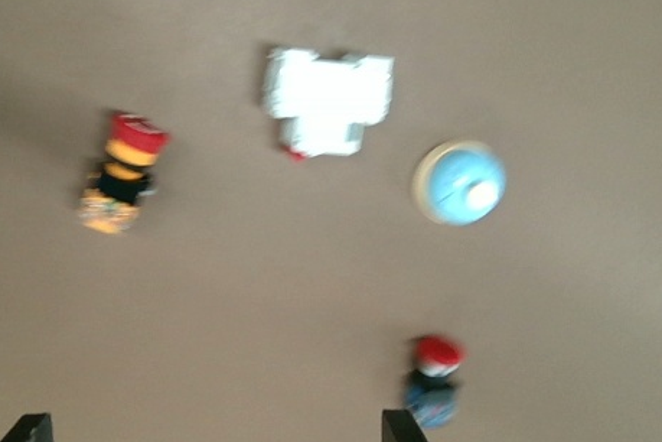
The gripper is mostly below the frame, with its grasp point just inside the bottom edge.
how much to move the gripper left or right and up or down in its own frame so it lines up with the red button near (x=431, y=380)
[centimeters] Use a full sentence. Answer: The alignment correction needed for the red button near (x=431, y=380) in the end effector's frame is 16.9 cm to the right and 11.9 cm down.
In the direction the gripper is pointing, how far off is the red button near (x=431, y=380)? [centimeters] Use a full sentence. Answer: Along the tool axis, the red button near (x=431, y=380) sits beyond the tool tip by 30.8 cm.
